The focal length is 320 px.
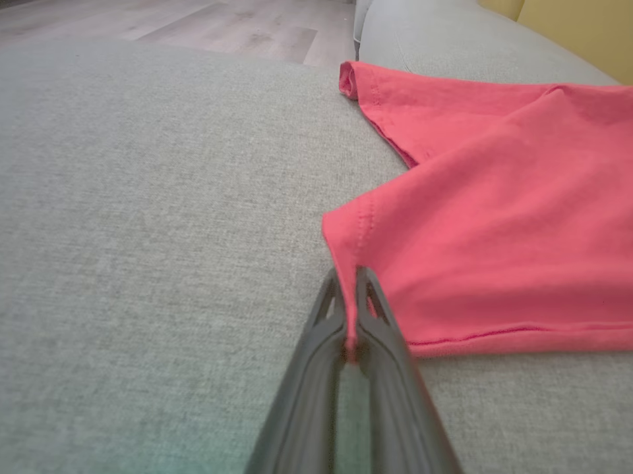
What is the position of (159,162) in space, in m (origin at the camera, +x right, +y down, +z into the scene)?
(-0.078, -0.037, 0.170)

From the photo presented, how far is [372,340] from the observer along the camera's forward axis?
0.074 meters

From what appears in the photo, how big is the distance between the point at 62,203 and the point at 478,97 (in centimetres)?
28.8

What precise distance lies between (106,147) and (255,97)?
104mm

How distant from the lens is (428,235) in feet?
0.470

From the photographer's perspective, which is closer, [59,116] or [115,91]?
[59,116]

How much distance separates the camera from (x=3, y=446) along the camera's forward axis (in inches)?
3.37

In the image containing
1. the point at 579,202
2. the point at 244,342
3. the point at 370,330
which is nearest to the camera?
the point at 370,330

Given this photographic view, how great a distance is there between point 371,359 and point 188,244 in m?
0.092

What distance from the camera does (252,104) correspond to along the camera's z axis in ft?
0.745

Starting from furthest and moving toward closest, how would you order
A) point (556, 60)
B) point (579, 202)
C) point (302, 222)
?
point (556, 60) > point (579, 202) > point (302, 222)

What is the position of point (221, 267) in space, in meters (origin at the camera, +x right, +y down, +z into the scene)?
(-0.036, 0.012, 0.127)

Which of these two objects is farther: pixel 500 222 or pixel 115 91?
pixel 115 91

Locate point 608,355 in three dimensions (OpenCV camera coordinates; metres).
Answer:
(0.114, 0.046, 0.111)

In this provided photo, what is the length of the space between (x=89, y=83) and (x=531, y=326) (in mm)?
301

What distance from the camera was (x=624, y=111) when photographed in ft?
0.820

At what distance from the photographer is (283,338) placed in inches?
4.29

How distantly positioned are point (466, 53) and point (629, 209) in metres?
0.499

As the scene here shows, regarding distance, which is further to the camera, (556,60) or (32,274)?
(556,60)

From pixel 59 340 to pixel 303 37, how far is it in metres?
2.109

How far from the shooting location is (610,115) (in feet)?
0.827

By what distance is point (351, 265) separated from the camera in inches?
4.07

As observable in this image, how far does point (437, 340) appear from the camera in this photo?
0.370 feet
